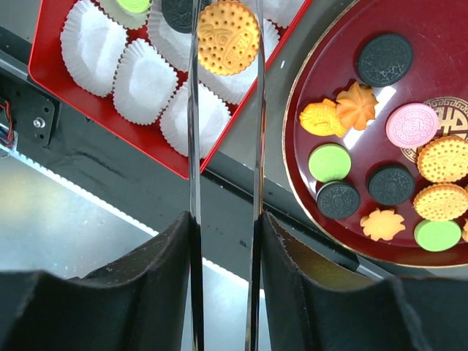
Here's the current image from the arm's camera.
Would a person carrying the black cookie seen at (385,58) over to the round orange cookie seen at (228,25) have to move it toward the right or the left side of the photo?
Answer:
Left
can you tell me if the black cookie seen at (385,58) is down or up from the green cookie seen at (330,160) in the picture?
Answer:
Up
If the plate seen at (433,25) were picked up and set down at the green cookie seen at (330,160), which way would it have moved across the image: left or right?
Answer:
Left
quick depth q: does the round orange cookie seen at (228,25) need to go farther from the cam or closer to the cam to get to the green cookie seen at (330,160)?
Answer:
Farther
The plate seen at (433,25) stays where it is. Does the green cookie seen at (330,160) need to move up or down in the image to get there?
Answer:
Up
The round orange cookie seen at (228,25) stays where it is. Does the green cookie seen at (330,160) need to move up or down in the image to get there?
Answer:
Up
